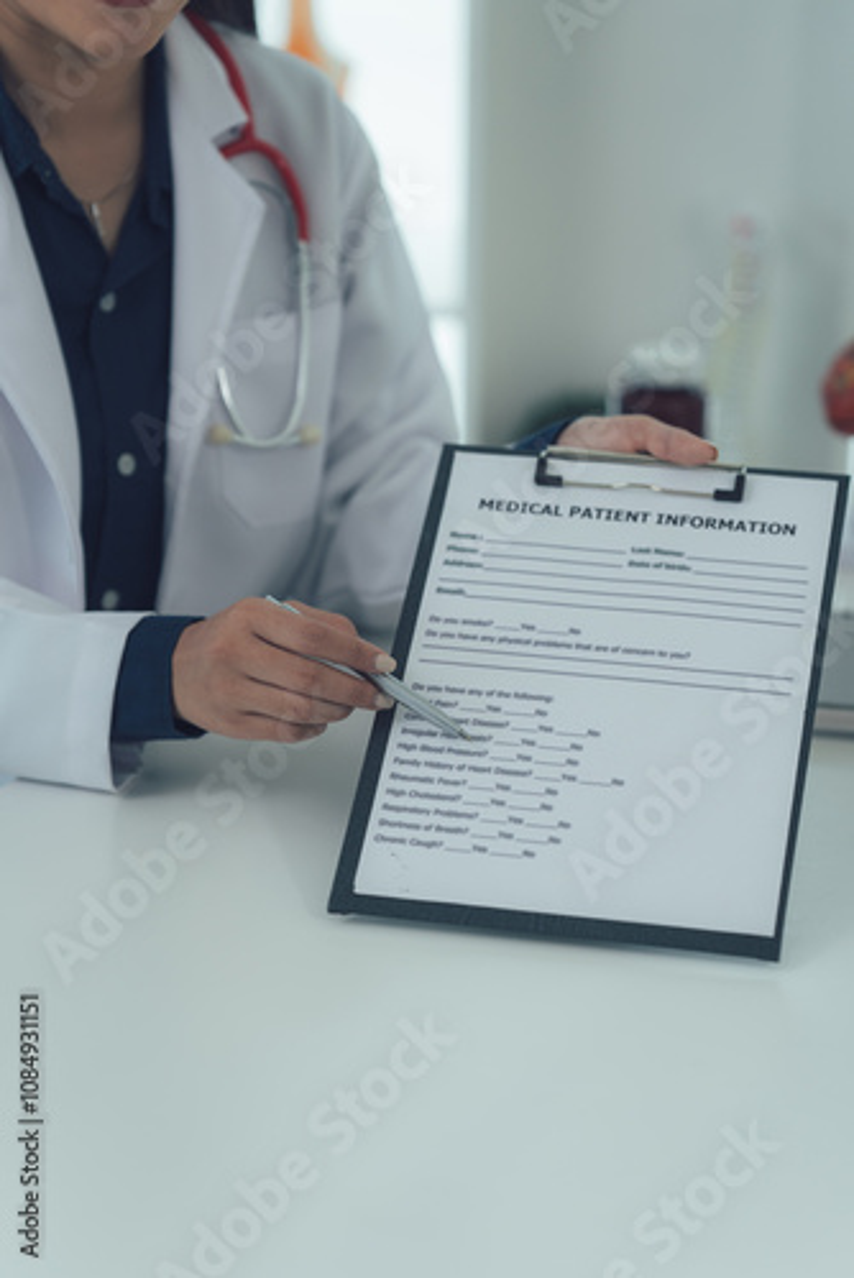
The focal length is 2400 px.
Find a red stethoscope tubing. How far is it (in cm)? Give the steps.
Location: (249, 126)
Opposite edges: (195, 14), (308, 241)
Size in the image = sqrt((308 - 195)**2 + (241 - 14)**2) = 254 px
Real size ~ 17.6 cm
Distance from the camera = focal length * real size / size in the image = 2400 * 17.6 / 254 = 166.3 cm
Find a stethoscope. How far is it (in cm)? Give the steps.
Location: (305, 264)
Opposite edges: (203, 19), (279, 443)
Size in the image = sqrt((279 - 203)**2 + (443 - 19)**2) = 431 px
Real size ~ 30.0 cm
Distance from the camera = focal length * real size / size in the image = 2400 * 30.0 / 431 = 167.1 cm
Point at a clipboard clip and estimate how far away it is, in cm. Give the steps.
Location: (630, 484)
Opposite edges: (538, 463), (742, 484)
Size in the image = sqrt((742 - 538)**2 + (484 - 463)**2) = 205 px
Real size ~ 11.2 cm
Distance from the camera = focal length * real size / size in the image = 2400 * 11.2 / 205 = 131.1 cm
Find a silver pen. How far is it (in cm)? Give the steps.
Location: (389, 688)
Opposite edges: (267, 596), (471, 739)
Size in the image = sqrt((471 - 267)**2 + (739 - 596)**2) = 249 px
Real size ~ 13.2 cm
Distance from the camera = focal length * real size / size in the image = 2400 * 13.2 / 249 = 127.2 cm
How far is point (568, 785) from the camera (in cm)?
124.1
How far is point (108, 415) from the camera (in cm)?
160.2
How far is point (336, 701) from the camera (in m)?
1.289
